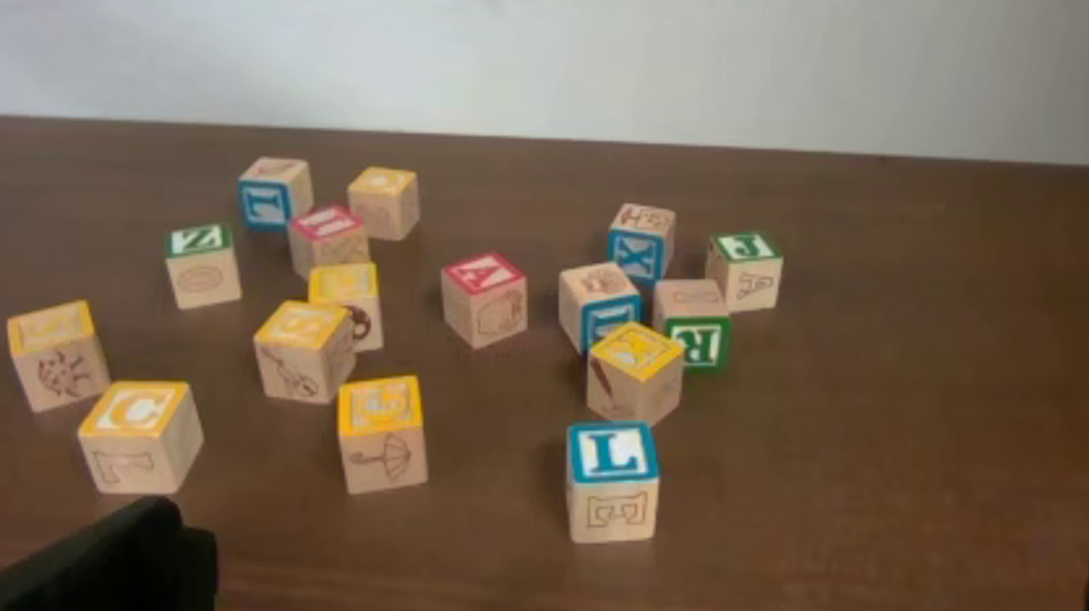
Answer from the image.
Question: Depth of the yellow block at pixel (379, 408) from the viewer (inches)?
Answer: 13 in

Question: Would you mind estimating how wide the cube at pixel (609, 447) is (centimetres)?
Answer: 3 cm

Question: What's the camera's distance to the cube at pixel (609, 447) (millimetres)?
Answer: 310 mm

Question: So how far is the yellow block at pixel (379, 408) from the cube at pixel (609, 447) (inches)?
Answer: 4 in

